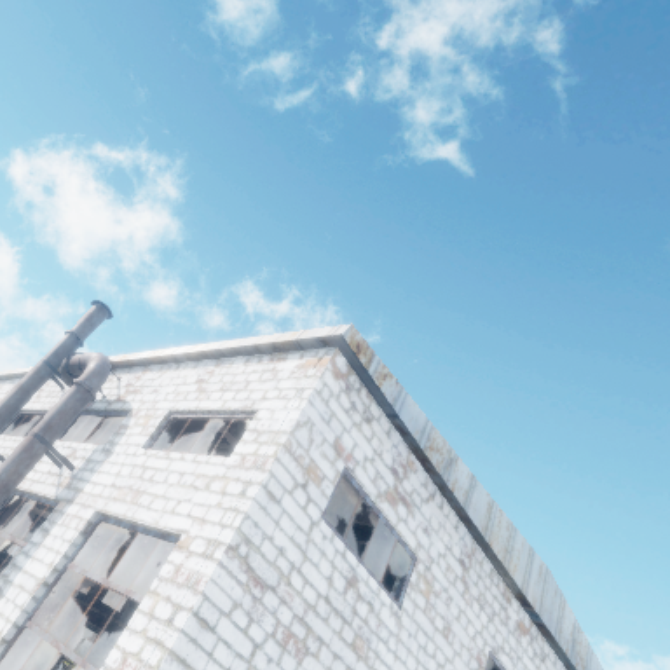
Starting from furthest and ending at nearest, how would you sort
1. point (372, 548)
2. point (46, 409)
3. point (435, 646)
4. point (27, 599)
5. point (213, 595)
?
point (372, 548)
point (46, 409)
point (435, 646)
point (27, 599)
point (213, 595)

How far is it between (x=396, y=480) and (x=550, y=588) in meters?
6.84

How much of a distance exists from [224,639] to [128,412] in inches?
269

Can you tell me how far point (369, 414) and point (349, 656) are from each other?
13.3ft

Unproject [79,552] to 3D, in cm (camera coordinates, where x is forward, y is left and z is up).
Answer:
(1032, 487, -414)

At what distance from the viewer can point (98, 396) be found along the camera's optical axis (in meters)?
14.9

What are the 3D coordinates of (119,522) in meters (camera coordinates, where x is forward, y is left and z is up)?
(10.28, 4.07, -3.54)

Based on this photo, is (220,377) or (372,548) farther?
(372,548)

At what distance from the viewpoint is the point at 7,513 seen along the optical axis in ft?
45.9

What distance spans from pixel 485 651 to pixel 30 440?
36.4 ft

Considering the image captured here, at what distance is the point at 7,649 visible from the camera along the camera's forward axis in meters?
9.22

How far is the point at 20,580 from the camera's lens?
1024 cm

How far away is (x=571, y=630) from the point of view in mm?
16523

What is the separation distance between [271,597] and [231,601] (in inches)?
31.9

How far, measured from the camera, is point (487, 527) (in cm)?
1371

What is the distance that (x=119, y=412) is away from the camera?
13705 mm

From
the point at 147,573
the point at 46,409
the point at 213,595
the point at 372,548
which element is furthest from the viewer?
the point at 147,573

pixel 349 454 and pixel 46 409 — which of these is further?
pixel 46 409

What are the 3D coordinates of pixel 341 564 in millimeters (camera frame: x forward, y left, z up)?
(10157, -8, -3958)

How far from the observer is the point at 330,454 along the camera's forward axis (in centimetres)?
1024

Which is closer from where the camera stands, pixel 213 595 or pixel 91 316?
pixel 213 595

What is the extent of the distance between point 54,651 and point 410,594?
34.6 metres

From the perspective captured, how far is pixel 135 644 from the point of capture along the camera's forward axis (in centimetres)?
772
